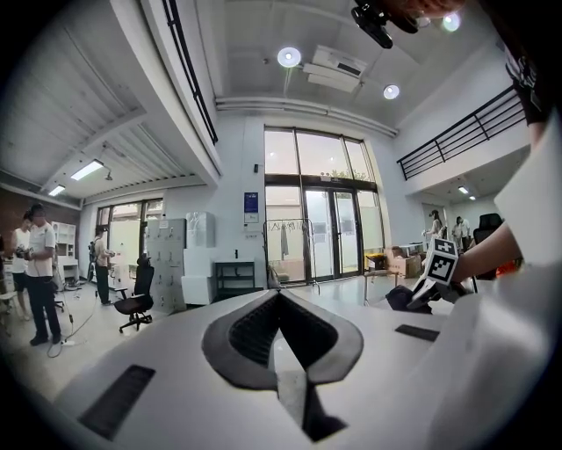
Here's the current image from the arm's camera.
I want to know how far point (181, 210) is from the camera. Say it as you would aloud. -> two hundred forty-six centimetres
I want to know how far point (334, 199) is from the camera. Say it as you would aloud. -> three hundred fifteen centimetres
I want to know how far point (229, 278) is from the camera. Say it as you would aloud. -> two hundred twenty-eight centimetres
